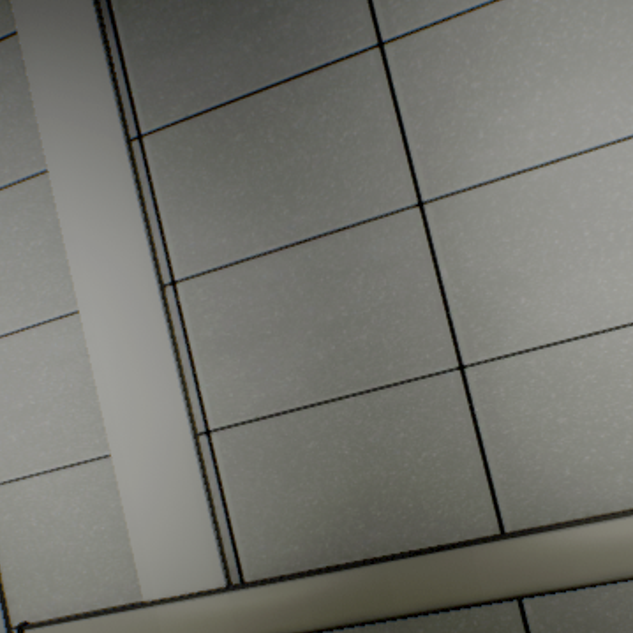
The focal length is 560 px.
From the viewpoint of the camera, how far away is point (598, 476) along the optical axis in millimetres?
1408

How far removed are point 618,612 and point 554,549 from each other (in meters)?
0.25

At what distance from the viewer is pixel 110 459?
1888mm

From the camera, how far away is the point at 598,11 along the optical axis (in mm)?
1591

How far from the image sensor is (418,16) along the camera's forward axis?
1753mm

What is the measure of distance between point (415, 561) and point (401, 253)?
887 millimetres

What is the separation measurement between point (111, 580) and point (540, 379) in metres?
1.50

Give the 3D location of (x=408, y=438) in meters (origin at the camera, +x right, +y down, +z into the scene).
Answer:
(0.27, 0.36, 1.59)

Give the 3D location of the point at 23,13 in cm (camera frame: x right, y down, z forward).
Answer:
(-94, -97, 216)

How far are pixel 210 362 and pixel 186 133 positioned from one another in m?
0.73

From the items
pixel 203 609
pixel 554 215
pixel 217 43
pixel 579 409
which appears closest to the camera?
pixel 579 409

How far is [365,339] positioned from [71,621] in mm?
1318

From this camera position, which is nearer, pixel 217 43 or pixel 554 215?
pixel 554 215

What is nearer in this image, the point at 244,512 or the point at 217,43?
the point at 244,512

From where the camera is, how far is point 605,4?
5.21 feet

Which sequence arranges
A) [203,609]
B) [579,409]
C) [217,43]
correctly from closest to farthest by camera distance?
[579,409], [203,609], [217,43]

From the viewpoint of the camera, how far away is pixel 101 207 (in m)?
1.97

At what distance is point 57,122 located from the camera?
2.07 metres

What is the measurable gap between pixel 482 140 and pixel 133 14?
1.22 meters

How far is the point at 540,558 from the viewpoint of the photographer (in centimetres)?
138

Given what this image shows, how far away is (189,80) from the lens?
1.97 m

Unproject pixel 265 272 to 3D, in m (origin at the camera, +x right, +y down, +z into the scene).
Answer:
(-0.15, -0.12, 1.80)

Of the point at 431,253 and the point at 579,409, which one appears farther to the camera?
the point at 431,253
